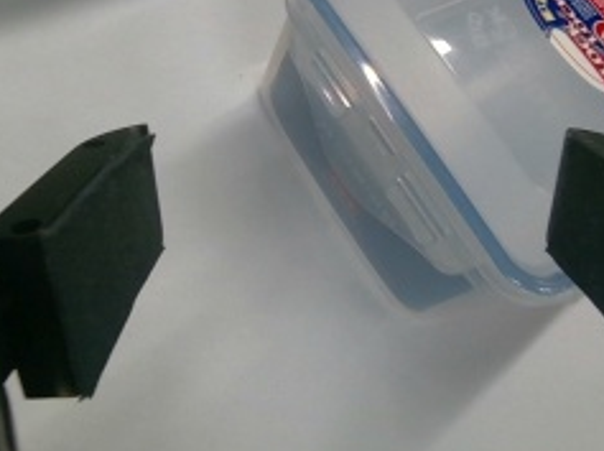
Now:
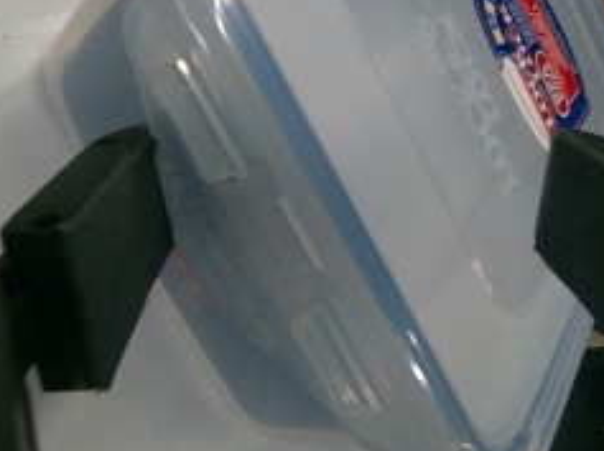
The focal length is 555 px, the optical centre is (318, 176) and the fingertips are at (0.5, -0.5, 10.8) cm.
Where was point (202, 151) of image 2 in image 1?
[336, 107]
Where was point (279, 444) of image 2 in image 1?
[427, 328]
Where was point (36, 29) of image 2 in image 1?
[257, 68]
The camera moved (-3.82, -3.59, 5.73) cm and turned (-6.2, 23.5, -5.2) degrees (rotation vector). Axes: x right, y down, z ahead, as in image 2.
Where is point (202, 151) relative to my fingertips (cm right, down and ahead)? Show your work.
In image 1: (336, 107)
Lens distortion: small
Without the rotation = (336, 107) rotated by (6.2, -23.5, 5.2) degrees = (106, 28)
Shift in y = 28 - 151 = -123 px
Pixels from centre = 28 - 176 = -148 px
Depth = (focal length · move down - pixels from centre · move ahead) / shift = (555 · (-3.59) - (-148) · 5.73) / (-123) = (-1992.45 - (-848.04)) / (-123) = -1144.41 / (-123) = 9.3 cm
Right of the camera = (x - centre x) · depth / focal length = (202 - 318) · 9.3 / 555 = -1.9 cm
Down from the camera = (y - centre y) · depth / focal length = (151 - 176) · 9.3 / 555 = -0.4 cm
From the fingertips = (right, down, depth) - fingertips = (-1.9, -0.4, 9.3) - (0.5, -0.5, 10.8) = (-2.4, 0.1, -1.5) cm
If I closed now, would that point be between the fingertips? maybe
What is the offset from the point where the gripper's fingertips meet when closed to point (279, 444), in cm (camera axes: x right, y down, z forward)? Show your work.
In image 1: (427, 328)
Lens distortion: small
Without the rotation = (427, 328) rotated by (6.2, -23.5, 5.2) degrees = (185, 264)
Shift in y = 264 - 444 = -180 px
Pixels from centre = 264 - 176 = 88 px
Depth = (focal length · move down - pixels from centre · move ahead) / shift = (555 · (-3.59) - 88 · 5.73) / (-180) = (-1992.45 - 504.24) / (-180) = -2496.69 / (-180) = 13.9 cm
Right of the camera = (x - centre x) · depth / focal length = (279 - 318) · 13.9 / 555 = -1.0 cm
Down from the camera = (y - centre y) · depth / focal length = (444 - 176) · 13.9 / 555 = 6.7 cm
From the fingertips = (right, down, depth) - fingertips = (-1.0, 6.7, 13.9) - (0.5, -0.5, 10.8) = (-1.5, 7.2, 3.1) cm
If I closed now, would that point be between the fingertips? no
